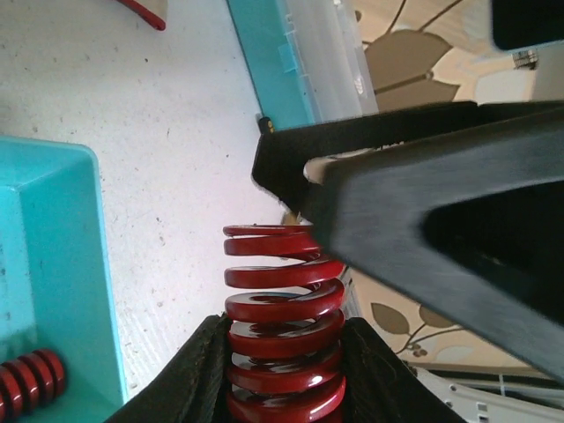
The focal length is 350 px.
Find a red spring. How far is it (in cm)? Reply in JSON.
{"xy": [285, 374], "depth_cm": 7.6}
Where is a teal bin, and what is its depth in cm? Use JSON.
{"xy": [55, 284], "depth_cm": 19.6}
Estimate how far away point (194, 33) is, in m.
0.382
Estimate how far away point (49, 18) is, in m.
0.245
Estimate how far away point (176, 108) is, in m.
0.342
